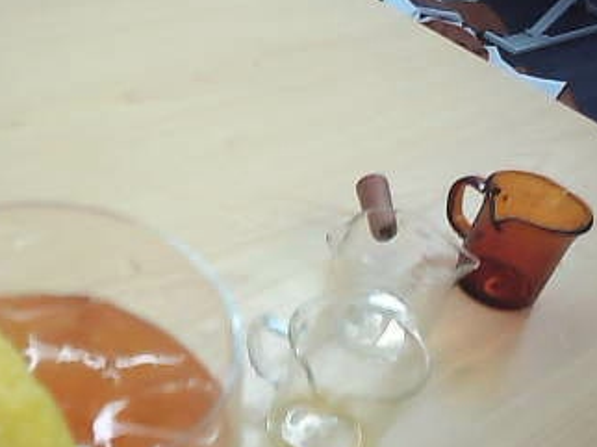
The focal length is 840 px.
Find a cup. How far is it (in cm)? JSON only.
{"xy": [527, 221], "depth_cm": 44.8}
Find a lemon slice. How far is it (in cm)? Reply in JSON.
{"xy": [8, 429], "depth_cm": 8.4}
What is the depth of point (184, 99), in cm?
61.0
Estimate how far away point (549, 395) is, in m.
0.433
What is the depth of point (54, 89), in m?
0.588
